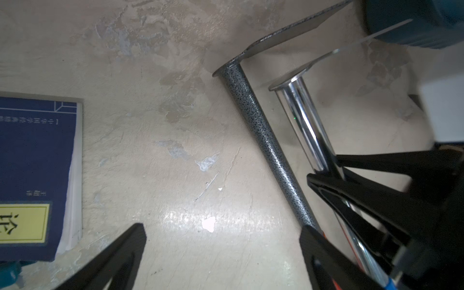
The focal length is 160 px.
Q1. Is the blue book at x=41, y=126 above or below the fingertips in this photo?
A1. In the photo, the blue book at x=41, y=126 is above the fingertips.

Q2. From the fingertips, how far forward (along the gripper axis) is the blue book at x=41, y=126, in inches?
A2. That'd be 2.8in.

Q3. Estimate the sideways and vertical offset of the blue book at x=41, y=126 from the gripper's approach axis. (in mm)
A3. It's 163mm left and 34mm up.

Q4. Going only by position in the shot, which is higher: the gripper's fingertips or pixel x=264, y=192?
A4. In the shot, pixel x=264, y=192 appears higher than the gripper's fingertips.

